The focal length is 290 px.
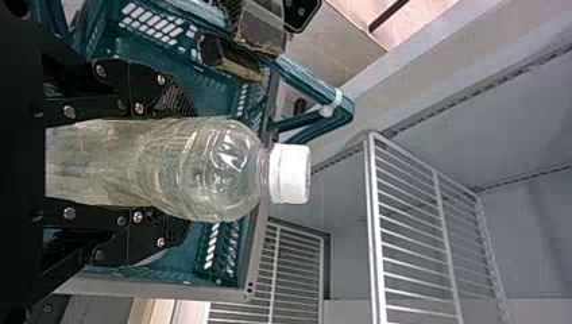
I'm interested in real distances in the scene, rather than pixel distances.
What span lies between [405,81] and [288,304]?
624 mm

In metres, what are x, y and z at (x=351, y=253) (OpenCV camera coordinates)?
(0.168, 0.255, 0.806)

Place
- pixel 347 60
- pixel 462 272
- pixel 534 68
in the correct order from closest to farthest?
pixel 534 68 → pixel 462 272 → pixel 347 60

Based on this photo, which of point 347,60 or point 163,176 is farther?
point 347,60

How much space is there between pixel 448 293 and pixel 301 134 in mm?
512

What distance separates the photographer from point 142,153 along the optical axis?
0.467 feet

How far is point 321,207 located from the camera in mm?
711

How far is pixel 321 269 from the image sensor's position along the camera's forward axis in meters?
0.84

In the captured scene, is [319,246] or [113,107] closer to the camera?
[113,107]

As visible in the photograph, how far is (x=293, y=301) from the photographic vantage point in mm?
752

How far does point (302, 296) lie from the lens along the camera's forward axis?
0.77 metres

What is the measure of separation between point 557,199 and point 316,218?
48.7 cm

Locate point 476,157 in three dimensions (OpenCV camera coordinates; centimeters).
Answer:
(30.1, -0.6, 47.0)

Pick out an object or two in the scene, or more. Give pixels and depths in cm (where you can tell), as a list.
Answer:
- cap (290,174): 13.8 cm
- basket (196,266)

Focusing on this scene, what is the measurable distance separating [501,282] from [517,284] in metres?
0.02

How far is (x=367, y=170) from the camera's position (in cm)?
39.0

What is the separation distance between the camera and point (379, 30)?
1174 millimetres

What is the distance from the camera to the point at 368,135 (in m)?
0.41
